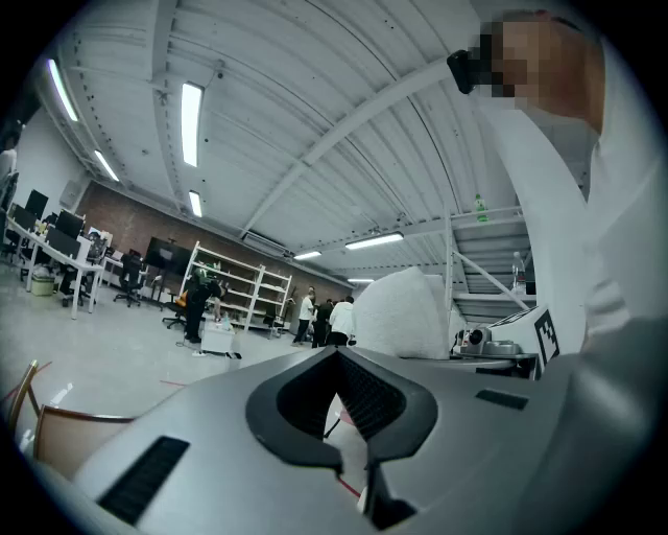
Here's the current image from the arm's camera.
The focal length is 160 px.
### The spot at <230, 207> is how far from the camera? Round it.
roughly 3.2 meters

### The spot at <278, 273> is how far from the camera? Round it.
roughly 5.1 meters

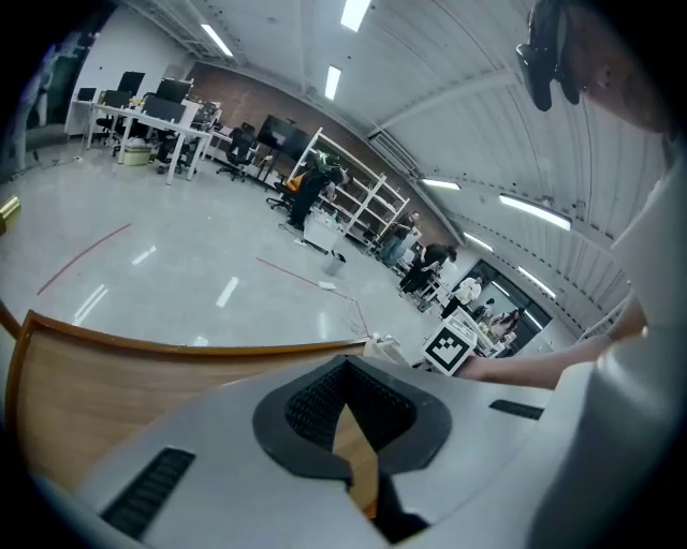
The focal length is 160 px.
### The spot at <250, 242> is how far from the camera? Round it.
roughly 1.6 meters

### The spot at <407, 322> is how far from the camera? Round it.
roughly 2.4 meters

